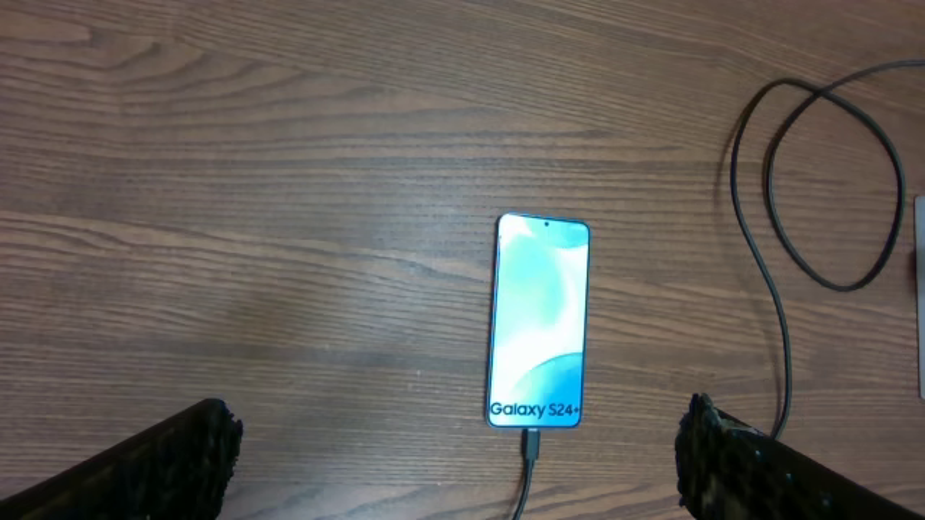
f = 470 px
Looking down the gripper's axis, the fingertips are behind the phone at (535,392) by 198 millimeters.
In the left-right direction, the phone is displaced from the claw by 53 millimeters right.
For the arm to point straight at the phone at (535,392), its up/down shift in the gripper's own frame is 168 millimeters down.
